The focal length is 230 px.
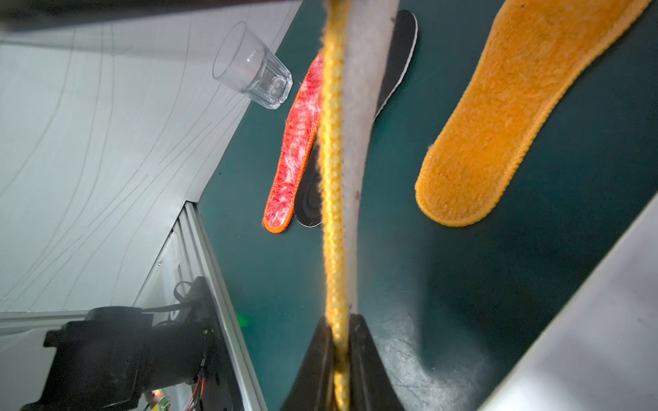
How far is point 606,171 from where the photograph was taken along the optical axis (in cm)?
12.9

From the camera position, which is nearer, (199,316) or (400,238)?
(400,238)

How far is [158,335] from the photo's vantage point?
25.4cm

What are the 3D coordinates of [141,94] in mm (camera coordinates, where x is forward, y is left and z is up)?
(397, 333, 172)

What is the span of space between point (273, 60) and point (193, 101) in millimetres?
206

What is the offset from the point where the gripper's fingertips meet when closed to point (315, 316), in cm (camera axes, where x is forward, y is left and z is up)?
(12.6, 2.2, -5.2)

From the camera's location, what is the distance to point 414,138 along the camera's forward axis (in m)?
0.21

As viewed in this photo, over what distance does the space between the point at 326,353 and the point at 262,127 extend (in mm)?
380

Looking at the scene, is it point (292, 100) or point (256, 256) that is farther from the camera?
point (292, 100)

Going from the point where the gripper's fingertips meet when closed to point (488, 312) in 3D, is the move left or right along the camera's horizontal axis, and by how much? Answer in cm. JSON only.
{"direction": "right", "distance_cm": 9.1}

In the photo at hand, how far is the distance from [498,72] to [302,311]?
0.825 ft

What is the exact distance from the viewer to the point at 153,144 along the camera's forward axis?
0.45 metres

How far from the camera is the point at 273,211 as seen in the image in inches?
11.78

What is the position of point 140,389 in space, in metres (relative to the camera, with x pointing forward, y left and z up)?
(0.230, 0.193, -0.175)

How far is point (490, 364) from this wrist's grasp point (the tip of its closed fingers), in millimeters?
104

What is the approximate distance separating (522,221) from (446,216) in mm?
43

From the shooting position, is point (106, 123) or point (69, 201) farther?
point (69, 201)

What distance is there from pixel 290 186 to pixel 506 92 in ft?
0.73

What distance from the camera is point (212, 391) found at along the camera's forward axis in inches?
10.33

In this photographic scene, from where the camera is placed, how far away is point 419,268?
0.17 meters

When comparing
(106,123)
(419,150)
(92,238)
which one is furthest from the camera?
(92,238)

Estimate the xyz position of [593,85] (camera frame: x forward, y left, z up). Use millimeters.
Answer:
(143, -162, 67)

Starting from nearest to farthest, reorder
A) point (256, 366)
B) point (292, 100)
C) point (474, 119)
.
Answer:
point (474, 119), point (256, 366), point (292, 100)

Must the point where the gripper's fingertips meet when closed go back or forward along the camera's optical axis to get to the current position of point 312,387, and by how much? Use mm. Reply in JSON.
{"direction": "back", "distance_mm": 34}

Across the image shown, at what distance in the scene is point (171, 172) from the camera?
1.613 ft

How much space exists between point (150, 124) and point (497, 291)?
1.828 feet

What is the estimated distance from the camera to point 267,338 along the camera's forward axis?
25.1 centimetres
